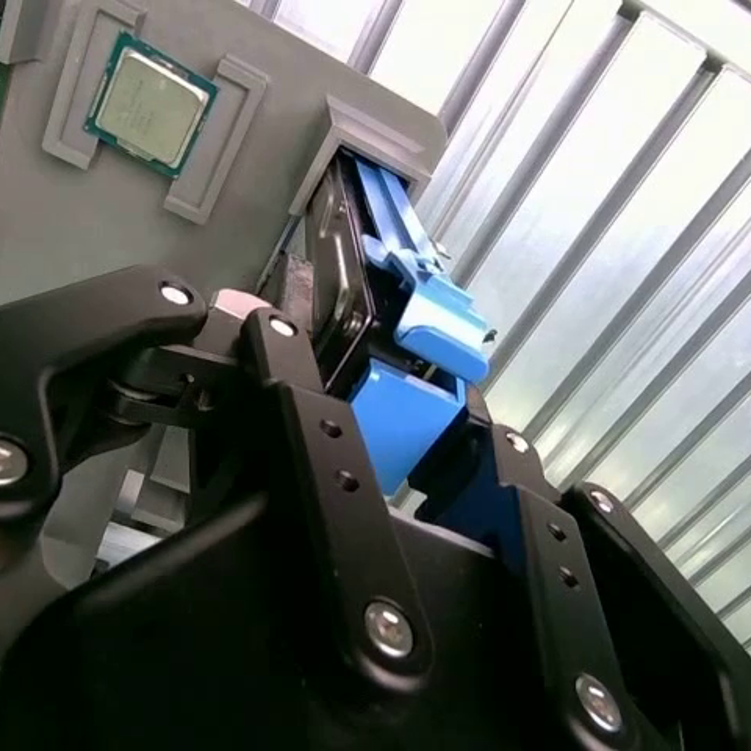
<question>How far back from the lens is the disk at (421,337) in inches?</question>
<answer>Roughly 4.0 in.</answer>
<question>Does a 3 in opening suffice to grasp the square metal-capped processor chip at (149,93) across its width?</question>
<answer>Yes.</answer>
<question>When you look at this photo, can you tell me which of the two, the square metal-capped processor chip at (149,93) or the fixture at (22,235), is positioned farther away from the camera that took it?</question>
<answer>The fixture.</answer>
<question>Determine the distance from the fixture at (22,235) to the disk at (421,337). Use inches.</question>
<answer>Roughly 8.3 in.</answer>
